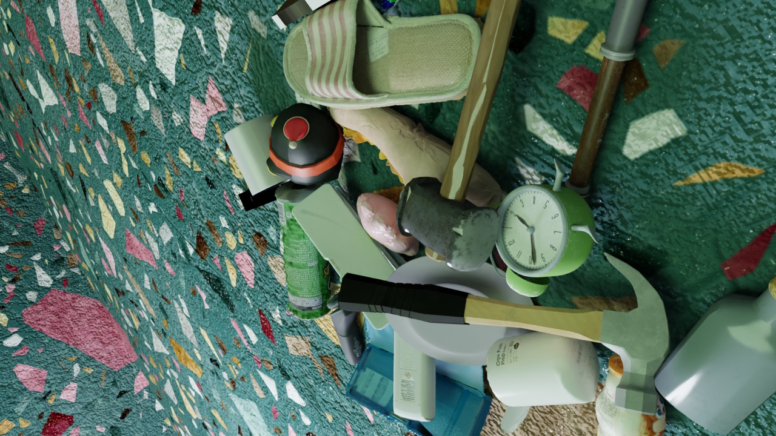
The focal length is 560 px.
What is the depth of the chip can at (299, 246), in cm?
85.2
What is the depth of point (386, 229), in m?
0.660
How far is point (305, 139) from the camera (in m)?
0.656
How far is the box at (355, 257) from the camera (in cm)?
74.8
